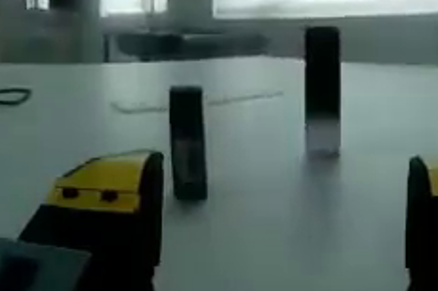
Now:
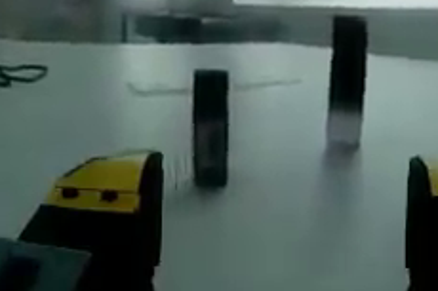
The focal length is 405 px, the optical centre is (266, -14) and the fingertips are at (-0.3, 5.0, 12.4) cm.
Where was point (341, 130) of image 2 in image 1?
[321, 139]
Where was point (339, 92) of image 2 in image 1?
[317, 101]
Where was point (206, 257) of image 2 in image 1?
[192, 267]
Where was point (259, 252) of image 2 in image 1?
[244, 260]
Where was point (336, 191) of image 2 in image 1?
[318, 199]
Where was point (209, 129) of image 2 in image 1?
[187, 146]
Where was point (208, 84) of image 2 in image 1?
[185, 101]
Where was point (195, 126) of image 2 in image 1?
[172, 143]
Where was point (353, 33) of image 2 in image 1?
[327, 42]
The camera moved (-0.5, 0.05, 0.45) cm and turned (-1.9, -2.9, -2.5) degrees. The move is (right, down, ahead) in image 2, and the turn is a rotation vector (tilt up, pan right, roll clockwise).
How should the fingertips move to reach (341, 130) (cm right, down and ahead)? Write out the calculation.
In image 1: (321, 139)
Lens distortion: too large to triangulate
Depth by eye ≈ 34.7 cm
Right of the camera ≈ 6.8 cm
Down from the camera ≈ 13.1 cm
From the fingertips = (right, down, depth) - fingertips = (6.8, 13.1, 34.7) - (-0.3, 5.0, 12.4) = (7.1, 8.1, 22.3) cm
Between the fingers? no
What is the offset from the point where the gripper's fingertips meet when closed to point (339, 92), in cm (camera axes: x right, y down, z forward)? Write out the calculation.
In image 1: (317, 101)
Lens distortion: small
Without the rotation = (317, 101) rotated by (1.9, 2.9, 2.5) degrees = (333, 90)
Shift in x = 333 - 339 = -6 px, too small to triangulate
Depth by eye ≈ 35.0 cm
Right of the camera ≈ 6.6 cm
Down from the camera ≈ 9.5 cm
From the fingertips = (right, down, depth) - fingertips = (6.6, 9.5, 35.0) - (-0.3, 5.0, 12.4) = (6.9, 4.5, 22.6) cm
Between the fingers? no
